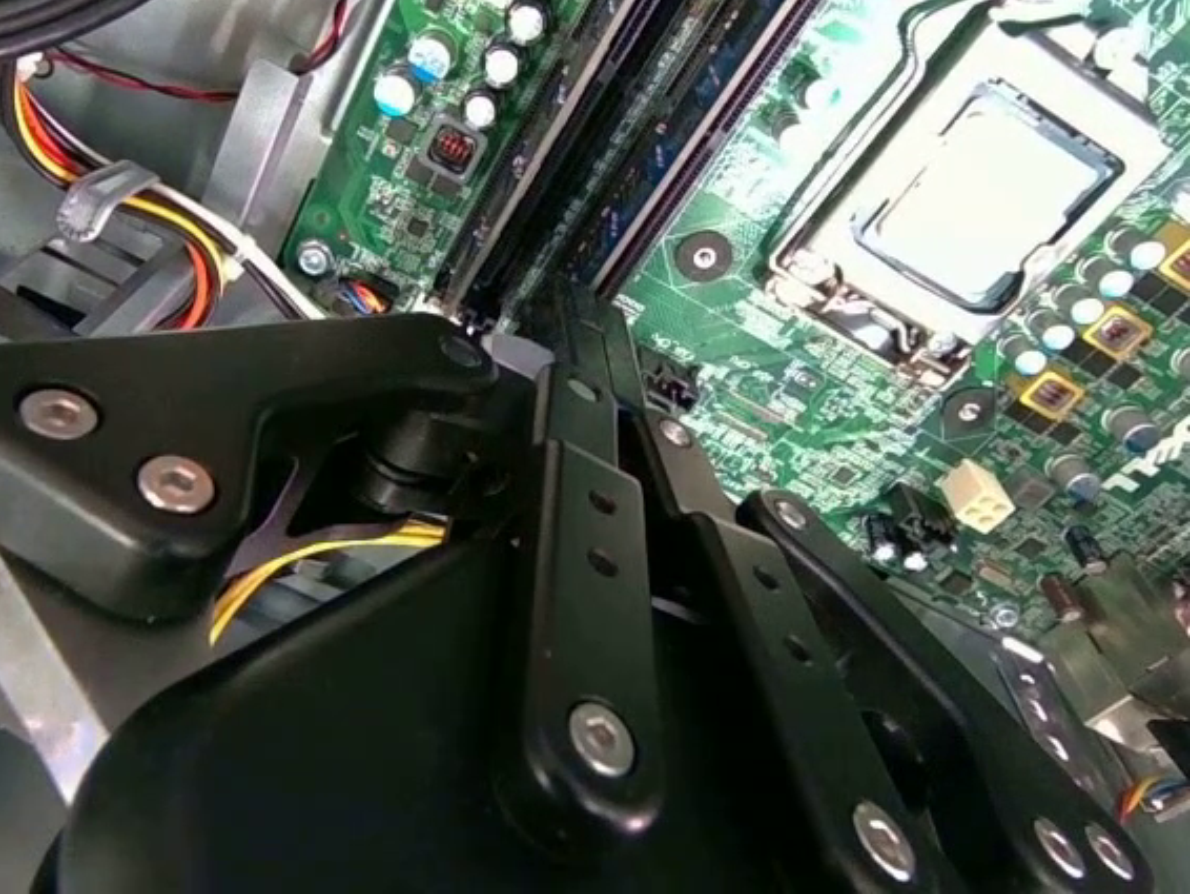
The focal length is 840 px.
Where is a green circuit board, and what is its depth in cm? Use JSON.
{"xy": [799, 411], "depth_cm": 19.7}
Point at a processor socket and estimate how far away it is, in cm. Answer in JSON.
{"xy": [995, 148], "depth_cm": 15.7}
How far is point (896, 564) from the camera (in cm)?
22.0
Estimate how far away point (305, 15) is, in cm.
17.0
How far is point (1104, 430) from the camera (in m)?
0.19
